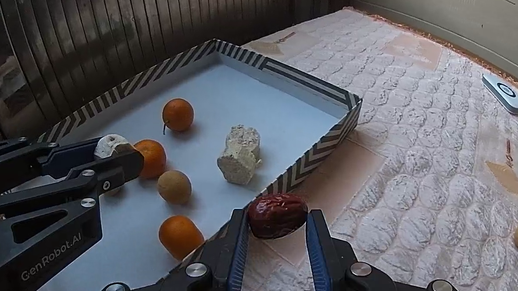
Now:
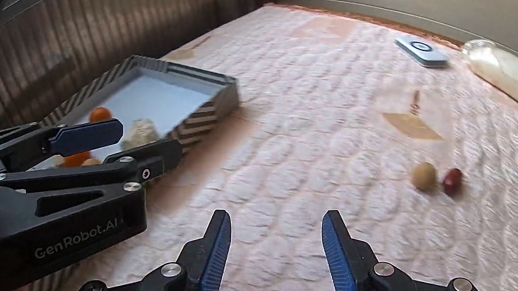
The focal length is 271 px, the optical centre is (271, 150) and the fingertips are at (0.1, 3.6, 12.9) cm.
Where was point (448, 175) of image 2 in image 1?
out of view
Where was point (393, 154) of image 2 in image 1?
[499, 209]
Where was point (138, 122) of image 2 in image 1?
[238, 129]
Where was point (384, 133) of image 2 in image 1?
[489, 185]
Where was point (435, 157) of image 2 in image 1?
out of view
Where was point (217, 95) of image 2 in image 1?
[346, 117]
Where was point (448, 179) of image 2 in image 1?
out of view
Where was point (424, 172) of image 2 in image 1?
out of view
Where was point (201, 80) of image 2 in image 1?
[314, 90]
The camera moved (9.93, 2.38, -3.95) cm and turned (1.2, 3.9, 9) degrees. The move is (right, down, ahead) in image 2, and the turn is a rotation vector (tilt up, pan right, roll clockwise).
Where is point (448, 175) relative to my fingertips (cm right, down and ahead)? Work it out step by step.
In image 1: out of view, so can't triangulate
Estimated depth ≈ 20.6 cm
Right of the camera ≈ 16.0 cm
Down from the camera ≈ 2.2 cm
Offset = (right, down, depth) − fingertips = (16.0, 2.2, 20.6) − (0.1, 3.6, 12.9) = (15.9, -1.4, 7.7) cm
Between the fingers? no
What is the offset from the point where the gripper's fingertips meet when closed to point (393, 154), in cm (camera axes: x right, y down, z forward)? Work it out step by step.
In image 1: (499, 209)
Lens distortion: too large to triangulate
Estimated depth ≈ 24.5 cm
Right of the camera ≈ 11.9 cm
Down from the camera ≈ 0.5 cm
Offset = (right, down, depth) − fingertips = (11.9, 0.5, 24.5) − (0.1, 3.6, 12.9) = (11.8, -3.1, 11.6) cm
Between the fingers? no
